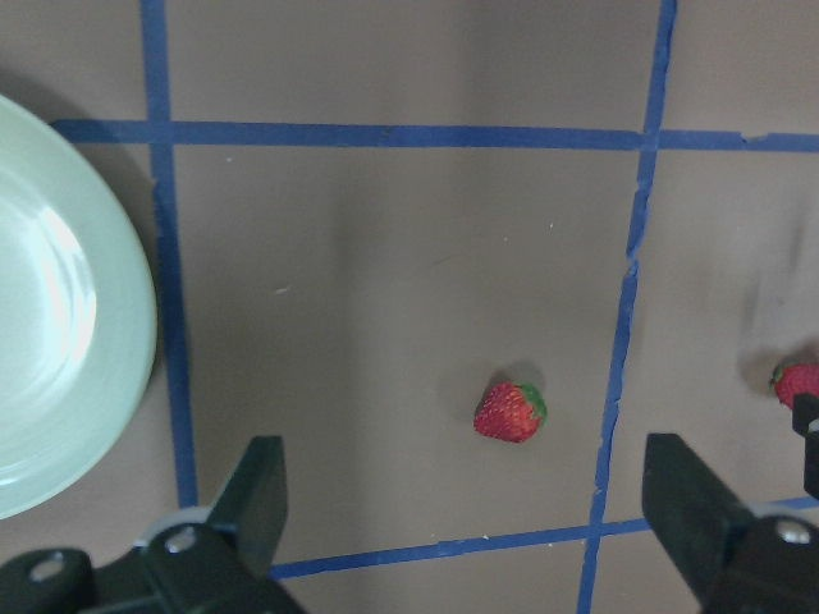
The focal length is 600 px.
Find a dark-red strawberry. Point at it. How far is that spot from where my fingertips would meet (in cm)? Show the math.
Where the fingertips would meet: at (462, 450), depth ≈ 15.9 cm
Dark-red strawberry: at (509, 415), depth ≈ 30.8 cm
Forward = object depth - fingertip depth = 30.8 - 15.9 = 14.9 cm
Right of the fingertips ≈ 3.5 cm
Down from the fingertips ≈ 1.8 cm
Distance = √(forward² + right² + down²) = √(14.9² + 3.5² + 1.8²) = 15.4 cm
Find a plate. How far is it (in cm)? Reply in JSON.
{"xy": [78, 301], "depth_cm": 26.6}
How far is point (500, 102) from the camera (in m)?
0.288
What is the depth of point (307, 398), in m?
0.311
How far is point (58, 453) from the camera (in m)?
0.273
